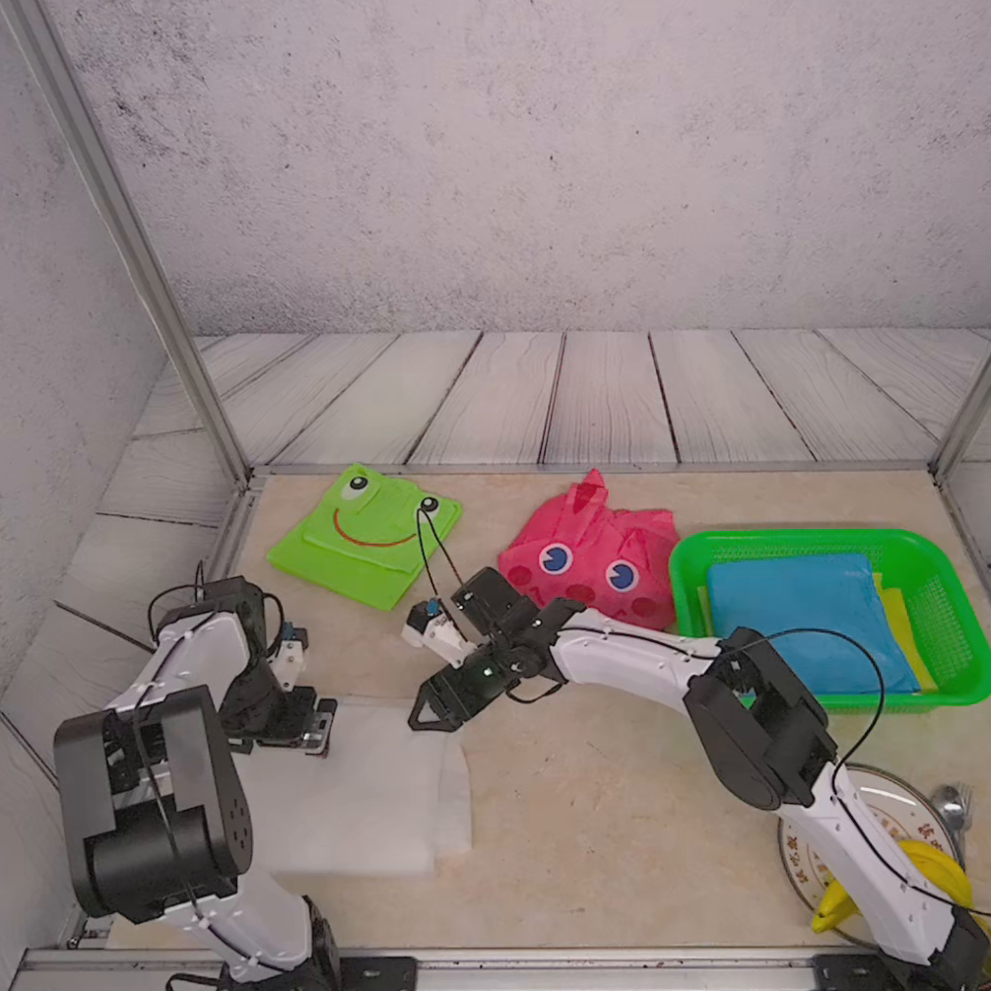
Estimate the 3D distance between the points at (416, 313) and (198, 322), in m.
0.312
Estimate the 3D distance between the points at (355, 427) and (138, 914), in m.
0.840
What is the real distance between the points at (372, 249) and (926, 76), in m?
0.687
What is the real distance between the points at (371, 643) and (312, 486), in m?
0.325
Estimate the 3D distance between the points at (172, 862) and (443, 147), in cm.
79.4
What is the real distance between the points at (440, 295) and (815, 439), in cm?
65.2
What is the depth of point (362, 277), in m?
1.011
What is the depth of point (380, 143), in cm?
88.6
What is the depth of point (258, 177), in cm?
91.0
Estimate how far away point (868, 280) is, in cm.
101.8
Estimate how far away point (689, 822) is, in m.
0.868
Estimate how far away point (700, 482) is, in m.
1.233
